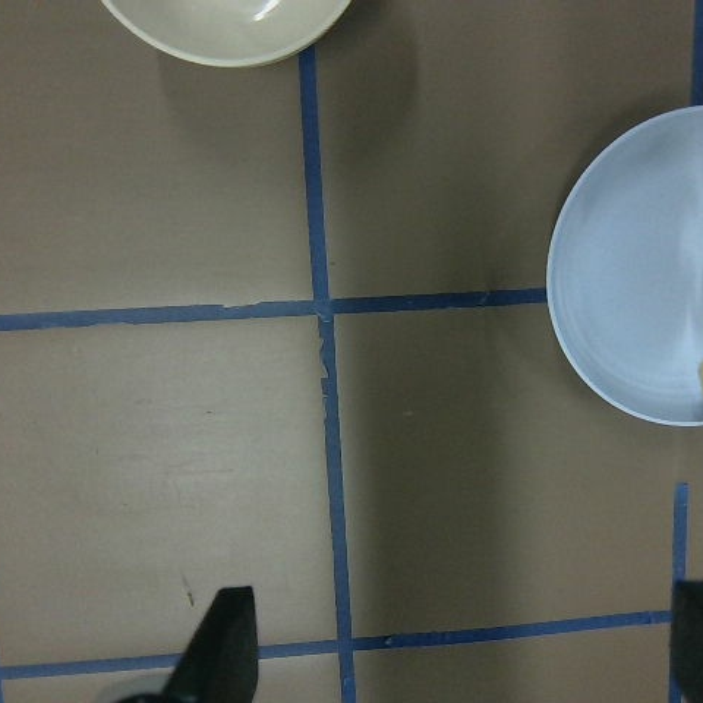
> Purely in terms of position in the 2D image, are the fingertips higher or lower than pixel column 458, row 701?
The fingertips are higher in the 2D image.
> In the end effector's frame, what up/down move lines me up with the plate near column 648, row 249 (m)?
Move the gripper 0.093m up.
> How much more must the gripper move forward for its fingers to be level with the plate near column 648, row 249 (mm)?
About 295mm.
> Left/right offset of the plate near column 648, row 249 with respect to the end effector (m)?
Just about 0.142m right.
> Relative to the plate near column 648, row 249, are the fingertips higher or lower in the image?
In the image, the fingertips appear lower than the plate near column 648, row 249.
